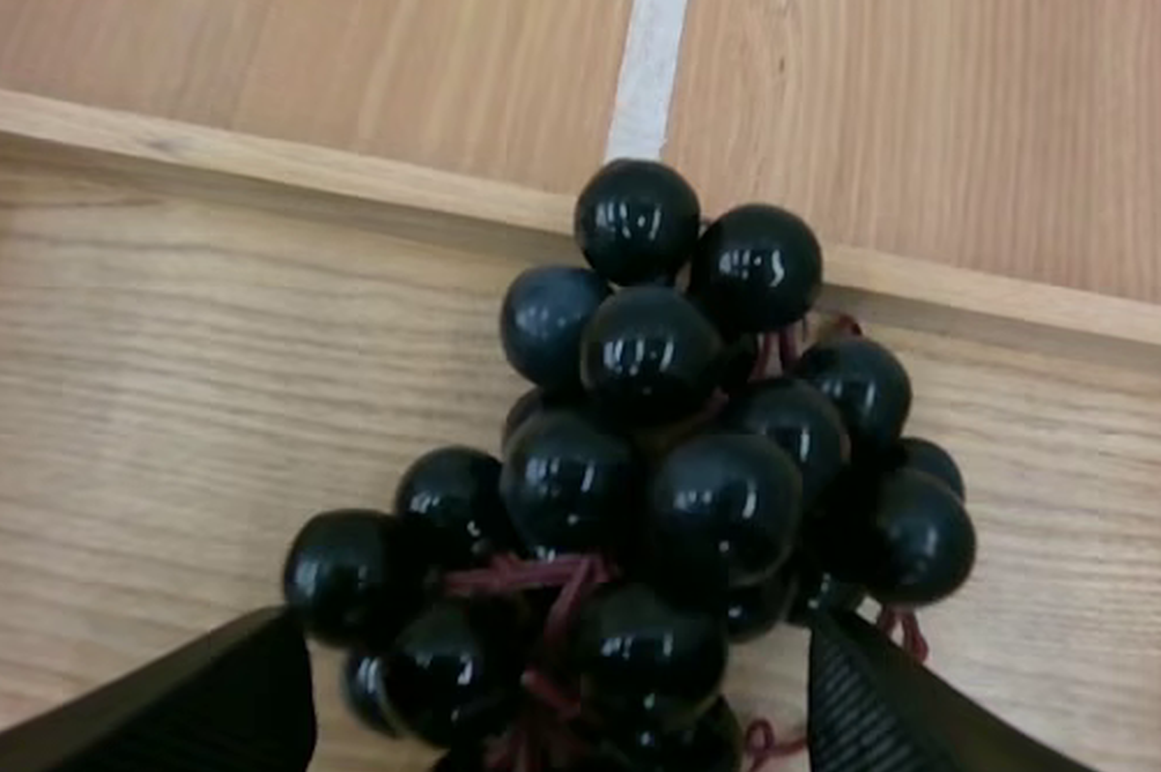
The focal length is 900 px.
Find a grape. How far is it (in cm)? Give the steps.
Position in the image: (657, 488)
Edge pixels: (722, 433), (722, 592)
Size in pixels = 592 − 433 = 159 px
Actual size ≈ 2.0 cm
Depth = focal length × actual size ÷ size in pixels = 900 × 2.0 ÷ 159 = 11.3 cm
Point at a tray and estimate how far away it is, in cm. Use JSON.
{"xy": [146, 354], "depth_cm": 16.6}
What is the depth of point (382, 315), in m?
0.170
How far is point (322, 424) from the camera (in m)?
0.165
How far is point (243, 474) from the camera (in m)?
0.162
